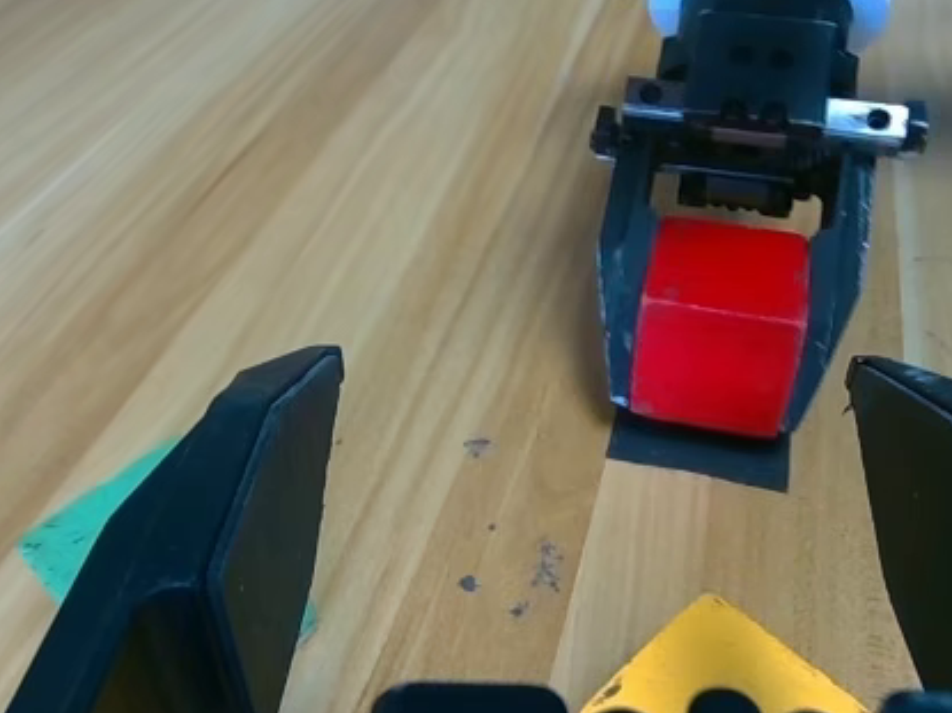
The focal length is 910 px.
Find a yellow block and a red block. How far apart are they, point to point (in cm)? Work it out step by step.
Yellow block: pixel (712, 647), depth: about 15.8 cm
Red block: pixel (723, 310), depth: about 22.2 cm
Gap in the image plane: about 6.3 cm
Depth gap = 22.2 - 15.8 = 6.4 cm
Distance = sqrt(gap in the image plane^2 + depth gap^2) = sqrt(6.3^2 + 6.4^2) = 9.0 cm
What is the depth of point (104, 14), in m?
0.443
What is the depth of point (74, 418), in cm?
25.2
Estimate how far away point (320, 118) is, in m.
0.371
